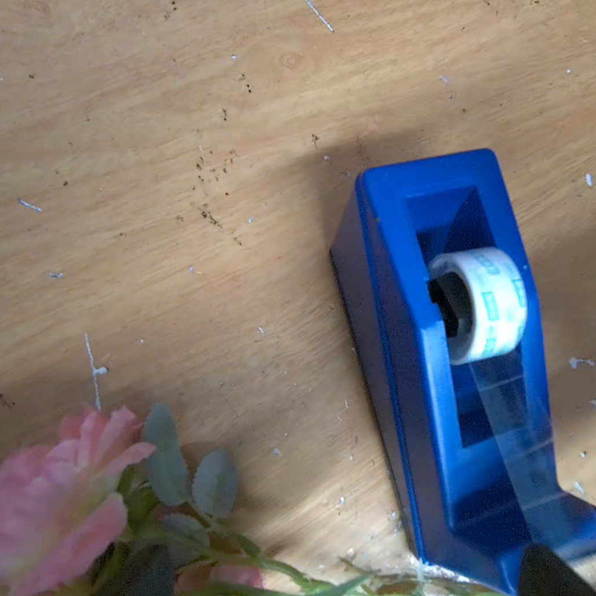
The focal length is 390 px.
In the wrist camera image, what side-to-side and up-down translation aligns the tool tip with the blue dispenser? right by 47 millimetres, up by 1 millimetre
How far ahead of the fingertips is the blue dispenser, measured along the gripper's pointing direction? about 53 millimetres
How big is the sideways gap from the hand to the whitish tape roll at (479,279), and which way? right by 47 millimetres
Tell me the along-axis distance from the gripper's tips to the whitish tape roll at (479,279). about 61 millimetres
